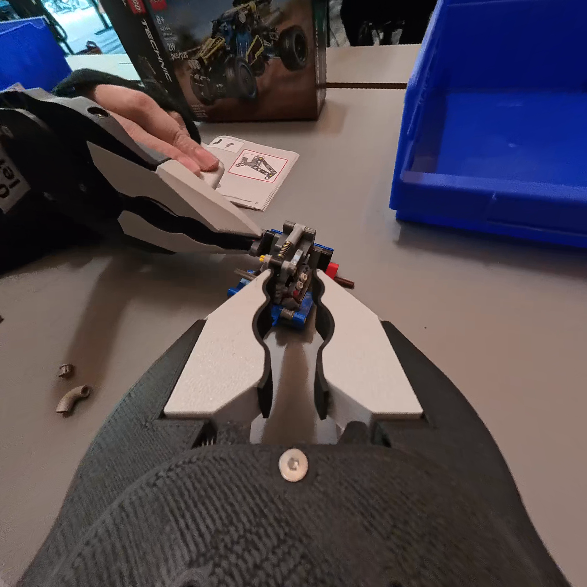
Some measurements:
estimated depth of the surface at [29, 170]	157 mm
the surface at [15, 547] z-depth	135 mm
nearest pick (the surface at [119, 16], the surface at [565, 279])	The surface at [565, 279]
